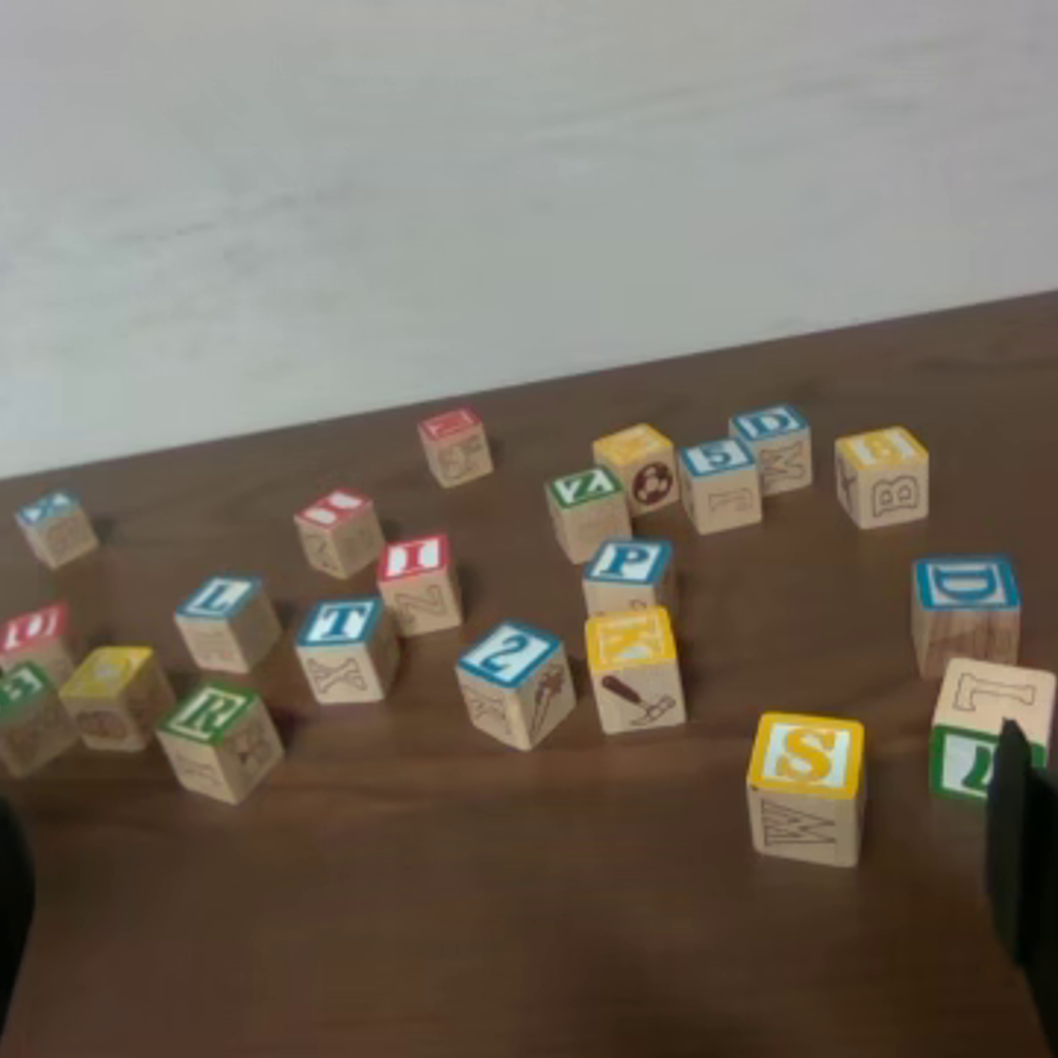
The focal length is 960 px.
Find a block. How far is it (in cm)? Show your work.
Location: (809, 747)
Opposite edges: (799, 859), (813, 719)
Size in pixels = √((813 − 799)² + (859 − 719)²) = 141 px
Physical size ≈ 4.1 cm
Depth = focal length × physical size ÷ size in pixels = 960 × 4.1 ÷ 141 = 27.9 cm
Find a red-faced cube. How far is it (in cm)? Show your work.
Location: (418, 583)
Opposite edges: (408, 541), (427, 630)
Size in pixels = √((427 − 408)² + (630 − 541)²) = 91 px
Physical size ≈ 4.0 cm
Depth = focal length × physical size ÷ size in pixels = 960 × 4.0 ÷ 91 = 42.2 cm
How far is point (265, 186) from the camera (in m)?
0.57
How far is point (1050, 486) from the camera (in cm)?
41.2
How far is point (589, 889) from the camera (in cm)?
29.0
